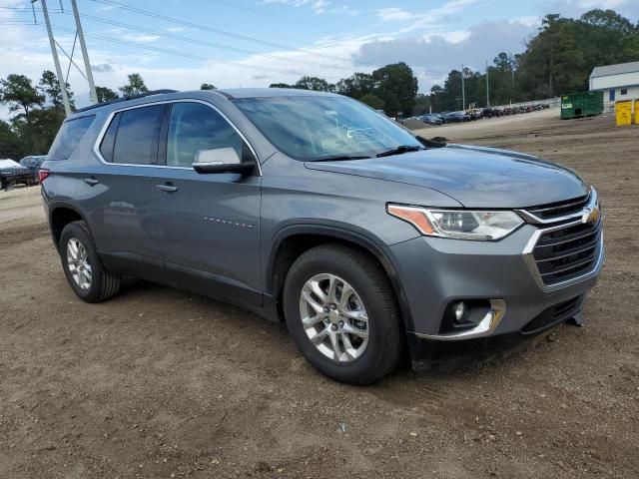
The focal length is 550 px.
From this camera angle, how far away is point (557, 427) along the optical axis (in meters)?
2.79

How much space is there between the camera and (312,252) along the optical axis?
335 centimetres

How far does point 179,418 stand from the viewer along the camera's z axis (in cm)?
319

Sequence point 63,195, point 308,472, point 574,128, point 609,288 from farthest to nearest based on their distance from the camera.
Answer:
point 574,128
point 63,195
point 609,288
point 308,472

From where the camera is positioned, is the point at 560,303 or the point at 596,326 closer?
the point at 560,303

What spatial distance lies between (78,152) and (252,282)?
274cm

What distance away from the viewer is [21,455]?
2.97m

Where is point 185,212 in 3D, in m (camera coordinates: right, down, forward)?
(-1.00, -0.20, 4.11)

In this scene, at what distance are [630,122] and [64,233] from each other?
2690 cm

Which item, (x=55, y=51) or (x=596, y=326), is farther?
(x=55, y=51)

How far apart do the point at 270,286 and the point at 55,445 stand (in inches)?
60.2

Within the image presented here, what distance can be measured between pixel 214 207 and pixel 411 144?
1591mm

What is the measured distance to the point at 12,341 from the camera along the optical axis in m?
4.71

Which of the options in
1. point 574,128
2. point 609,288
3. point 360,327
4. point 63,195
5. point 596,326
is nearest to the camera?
point 360,327

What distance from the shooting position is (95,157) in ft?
16.8

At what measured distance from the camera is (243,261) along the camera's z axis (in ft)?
12.3

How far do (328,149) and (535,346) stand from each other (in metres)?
1.91

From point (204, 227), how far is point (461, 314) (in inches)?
77.4

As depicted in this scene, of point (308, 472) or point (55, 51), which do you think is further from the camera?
point (55, 51)

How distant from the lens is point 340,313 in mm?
3277

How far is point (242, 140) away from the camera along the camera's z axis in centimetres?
376

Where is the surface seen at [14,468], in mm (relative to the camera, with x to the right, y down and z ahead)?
(-1582, 1188, 2857)

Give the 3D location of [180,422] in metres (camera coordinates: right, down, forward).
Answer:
(-0.80, 1.05, 3.15)
